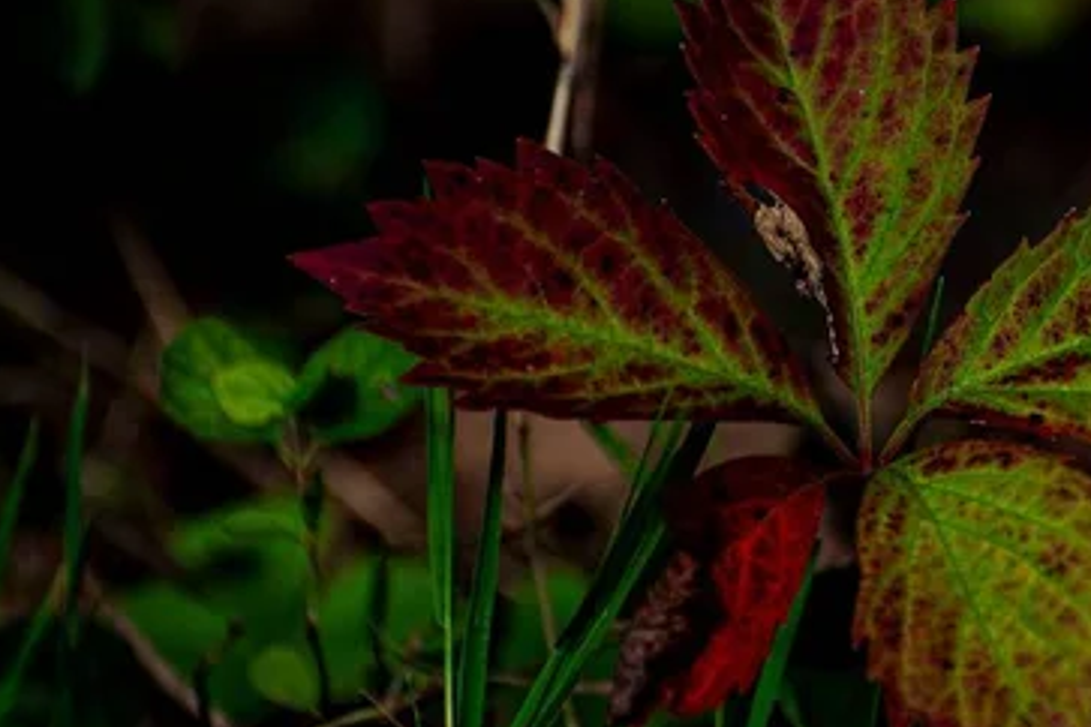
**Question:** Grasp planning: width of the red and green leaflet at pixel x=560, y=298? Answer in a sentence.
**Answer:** The red and green leaflet at pixel x=560, y=298 is approximately 0.031 meters in width.

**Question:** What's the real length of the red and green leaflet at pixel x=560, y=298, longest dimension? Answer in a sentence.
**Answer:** Judging from the image, the red and green leaflet at pixel x=560, y=298 is about 0.064 meters long.

